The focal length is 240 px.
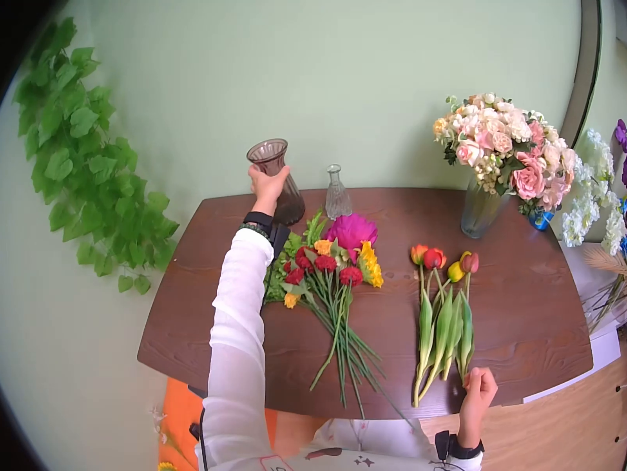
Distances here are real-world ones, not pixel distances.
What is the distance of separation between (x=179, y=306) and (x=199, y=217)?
0.31 meters

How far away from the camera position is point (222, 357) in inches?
9.89

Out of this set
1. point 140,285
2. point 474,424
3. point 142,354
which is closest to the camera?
point 474,424

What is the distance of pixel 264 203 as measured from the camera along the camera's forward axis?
1.419 feet

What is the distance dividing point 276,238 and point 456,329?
37.4cm

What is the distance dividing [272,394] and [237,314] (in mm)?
205

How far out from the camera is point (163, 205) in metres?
0.62

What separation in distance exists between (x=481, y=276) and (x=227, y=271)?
52.4 centimetres

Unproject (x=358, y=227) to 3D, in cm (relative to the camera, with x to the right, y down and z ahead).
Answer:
(9.3, -1.6, 48.9)

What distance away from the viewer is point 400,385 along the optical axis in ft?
1.11

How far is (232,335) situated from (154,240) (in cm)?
58.1

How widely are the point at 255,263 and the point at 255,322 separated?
0.09m

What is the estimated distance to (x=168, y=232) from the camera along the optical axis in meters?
0.72

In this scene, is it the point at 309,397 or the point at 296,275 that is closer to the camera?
the point at 309,397

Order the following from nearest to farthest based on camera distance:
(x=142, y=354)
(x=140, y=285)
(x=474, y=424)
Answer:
(x=474, y=424) → (x=142, y=354) → (x=140, y=285)

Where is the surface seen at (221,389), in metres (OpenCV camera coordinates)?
(-0.112, 0.174, 0.221)

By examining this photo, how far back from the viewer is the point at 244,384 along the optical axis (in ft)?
0.76

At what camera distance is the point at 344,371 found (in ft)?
1.24

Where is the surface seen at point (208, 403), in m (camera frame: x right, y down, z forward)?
(-0.128, 0.187, 0.206)

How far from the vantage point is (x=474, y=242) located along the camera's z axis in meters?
0.52

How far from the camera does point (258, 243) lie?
379mm

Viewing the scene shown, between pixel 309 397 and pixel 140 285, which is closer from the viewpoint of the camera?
pixel 309 397
